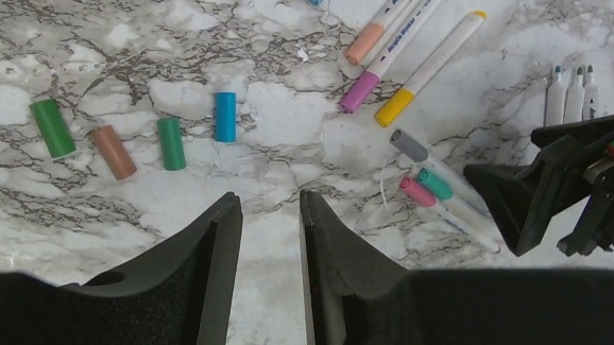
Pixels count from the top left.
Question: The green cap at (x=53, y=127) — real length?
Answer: Roughly 30 millimetres.

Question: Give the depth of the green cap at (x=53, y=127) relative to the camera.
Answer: The depth is 216 millimetres.

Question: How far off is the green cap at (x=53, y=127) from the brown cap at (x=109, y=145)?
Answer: About 29 millimetres, straight-line.

